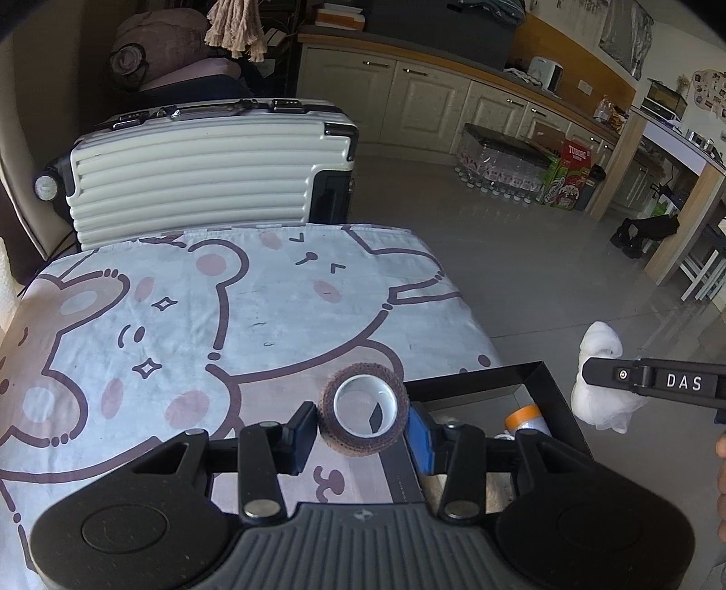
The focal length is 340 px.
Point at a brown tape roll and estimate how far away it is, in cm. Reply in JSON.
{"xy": [341, 425], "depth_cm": 14.2}
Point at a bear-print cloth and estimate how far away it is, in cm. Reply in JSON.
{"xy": [134, 343], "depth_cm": 34.4}
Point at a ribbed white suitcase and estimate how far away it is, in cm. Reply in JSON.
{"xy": [223, 162], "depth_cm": 42.9}
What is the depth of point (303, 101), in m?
0.535
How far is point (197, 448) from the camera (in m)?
0.082
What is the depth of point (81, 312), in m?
0.354
